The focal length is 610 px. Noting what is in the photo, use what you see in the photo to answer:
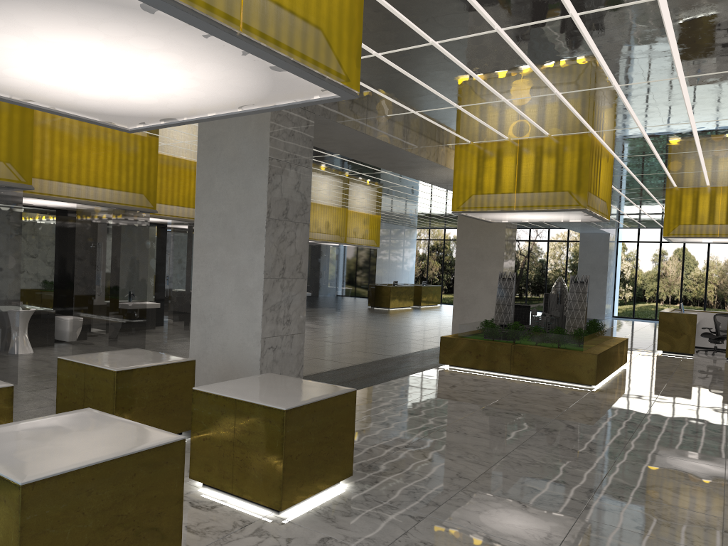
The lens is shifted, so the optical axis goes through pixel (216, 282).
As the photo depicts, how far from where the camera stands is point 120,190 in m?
15.6

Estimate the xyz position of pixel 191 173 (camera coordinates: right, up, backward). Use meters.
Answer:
(-0.81, 3.58, -19.90)

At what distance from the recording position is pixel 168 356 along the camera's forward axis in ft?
29.8

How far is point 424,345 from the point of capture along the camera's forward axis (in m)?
20.9

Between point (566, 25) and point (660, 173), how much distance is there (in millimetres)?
14008

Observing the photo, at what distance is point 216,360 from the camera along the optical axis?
10.8 m

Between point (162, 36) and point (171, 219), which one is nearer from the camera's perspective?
point (162, 36)

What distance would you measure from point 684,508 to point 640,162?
13450 millimetres

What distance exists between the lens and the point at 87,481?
4254mm

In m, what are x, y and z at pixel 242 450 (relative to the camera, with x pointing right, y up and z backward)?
(0.27, -1.80, -6.48)

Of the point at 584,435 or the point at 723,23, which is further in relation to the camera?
the point at 584,435

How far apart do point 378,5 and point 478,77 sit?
3711 millimetres

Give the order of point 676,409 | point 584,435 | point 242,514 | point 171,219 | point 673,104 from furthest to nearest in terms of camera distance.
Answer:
point 171,219
point 676,409
point 673,104
point 584,435
point 242,514

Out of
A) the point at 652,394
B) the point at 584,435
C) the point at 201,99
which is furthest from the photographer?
the point at 652,394

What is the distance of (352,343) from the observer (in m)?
20.7

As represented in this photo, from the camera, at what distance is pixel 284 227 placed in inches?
412

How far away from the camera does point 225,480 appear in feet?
21.8

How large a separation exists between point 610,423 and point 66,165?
12.3 meters

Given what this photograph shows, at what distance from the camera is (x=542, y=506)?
6864mm

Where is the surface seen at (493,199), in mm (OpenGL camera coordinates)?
(6937, 2076, -15208)

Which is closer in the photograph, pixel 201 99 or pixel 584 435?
pixel 201 99

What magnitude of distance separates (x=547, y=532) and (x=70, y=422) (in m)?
4.90

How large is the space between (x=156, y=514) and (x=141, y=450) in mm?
584
